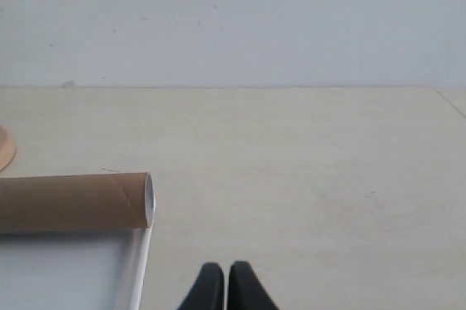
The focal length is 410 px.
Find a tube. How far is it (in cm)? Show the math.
Position in the image: (57, 202)
Opposite edges: (57, 176), (59, 231)
Apparent span = sqrt((59 - 57)^2 + (231 - 176)^2) = 55 px
Actual span: about 4.7 cm
Depth = focal length * actual span / apparent span = 410 * 4.7 / 55 = 35.0 cm
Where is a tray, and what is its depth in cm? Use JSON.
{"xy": [49, 308], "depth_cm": 31.9}
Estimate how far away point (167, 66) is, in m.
0.638
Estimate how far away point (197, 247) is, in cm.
37.3
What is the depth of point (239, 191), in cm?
44.2
